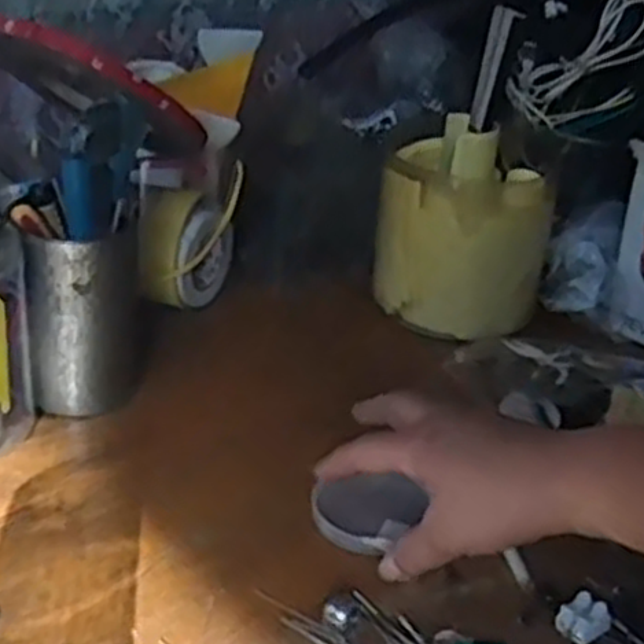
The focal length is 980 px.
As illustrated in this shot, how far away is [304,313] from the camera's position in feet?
2.262

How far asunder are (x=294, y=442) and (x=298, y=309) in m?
0.143

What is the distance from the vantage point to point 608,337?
0.684m

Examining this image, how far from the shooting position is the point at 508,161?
71.8 cm

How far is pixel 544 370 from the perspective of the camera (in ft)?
2.002

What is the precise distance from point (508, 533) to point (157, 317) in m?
0.324

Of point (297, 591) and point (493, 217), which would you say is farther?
point (493, 217)

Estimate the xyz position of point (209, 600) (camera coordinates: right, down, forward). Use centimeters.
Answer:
(-5.1, 12.9, 46.7)

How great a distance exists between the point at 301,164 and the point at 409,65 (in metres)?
0.124

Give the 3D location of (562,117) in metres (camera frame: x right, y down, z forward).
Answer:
(0.172, -0.147, 0.687)

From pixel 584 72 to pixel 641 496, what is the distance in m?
0.400

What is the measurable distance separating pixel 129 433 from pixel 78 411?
3.3 cm

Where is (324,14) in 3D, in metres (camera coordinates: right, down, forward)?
(0.003, -0.249, 0.792)

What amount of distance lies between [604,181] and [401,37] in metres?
0.200

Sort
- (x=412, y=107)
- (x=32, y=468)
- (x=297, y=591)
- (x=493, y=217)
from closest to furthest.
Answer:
1. (x=297, y=591)
2. (x=32, y=468)
3. (x=493, y=217)
4. (x=412, y=107)

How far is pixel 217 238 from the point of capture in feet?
2.221

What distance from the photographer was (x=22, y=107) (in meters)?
0.668

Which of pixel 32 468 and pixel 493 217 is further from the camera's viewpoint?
pixel 493 217

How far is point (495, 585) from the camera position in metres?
0.475

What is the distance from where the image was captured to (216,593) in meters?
0.471

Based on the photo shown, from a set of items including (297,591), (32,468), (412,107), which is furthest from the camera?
(412,107)

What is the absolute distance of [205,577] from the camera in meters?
0.479

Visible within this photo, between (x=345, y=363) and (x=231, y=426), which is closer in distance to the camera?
(x=231, y=426)
